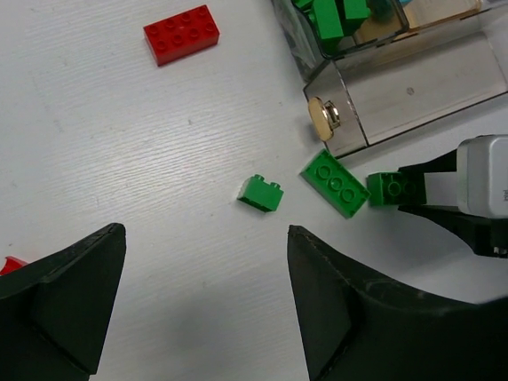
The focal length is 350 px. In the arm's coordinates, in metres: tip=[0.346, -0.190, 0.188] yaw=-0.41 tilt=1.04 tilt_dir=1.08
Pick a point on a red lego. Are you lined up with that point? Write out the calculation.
Red lego: at (177, 36)
Spot straight below the gripper: (186, 240)
Error right in the image: about -0.013 m
Error up in the image: about 0.183 m
Image right, in the arm's axes = (cos(yaw), sin(yaw)) = (cos(-0.41), sin(-0.41)) = (0.917, -0.399)
Image up, in the arm's axes = (-sin(yaw), cos(yaw)) = (0.399, 0.917)
Move = error right * image right + error up * image up = -0.013 * (0.917, -0.399) + 0.183 * (0.399, 0.917) = (0.061, 0.173) m
Target = tip + move = (0.346, -0.190) + (0.061, 0.173) = (0.407, -0.017) m
Length of the move = sqrt(0.061^2 + 0.173^2) = 0.183 m
Lined up (within 0.02 m)? 0.183 >= 0.02, so no
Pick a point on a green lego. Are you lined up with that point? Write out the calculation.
Green lego: at (325, 174)
Spot straight below the gripper: (186, 240)
Error right in the image: about 0.131 m
Error up in the image: about 0.063 m
Image right, in the arm's axes = (cos(yaw), sin(yaw)) = (cos(-0.41), sin(-0.41)) = (0.917, -0.399)
Image up, in the arm's axes = (-sin(yaw), cos(yaw)) = (0.399, 0.917)
Move = error right * image right + error up * image up = 0.131 * (0.917, -0.399) + 0.063 * (0.399, 0.917) = (0.145, 0.006) m
Target = tip + move = (0.346, -0.190) + (0.145, 0.006) = (0.491, -0.184) m
Length of the move = sqrt(0.145^2 + 0.006^2) = 0.145 m
Lined up (within 0.02 m)? 0.145 >= 0.02, so no
